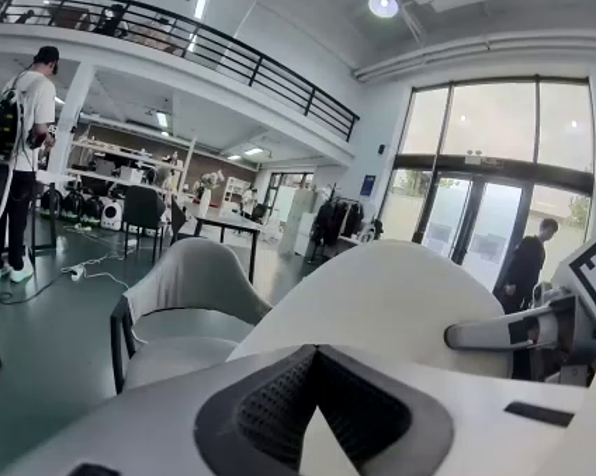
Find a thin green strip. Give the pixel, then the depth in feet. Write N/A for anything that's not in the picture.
N/A

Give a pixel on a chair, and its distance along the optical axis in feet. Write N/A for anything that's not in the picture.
(180, 306), 2.4 ft

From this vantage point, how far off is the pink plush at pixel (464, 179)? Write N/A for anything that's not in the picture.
N/A

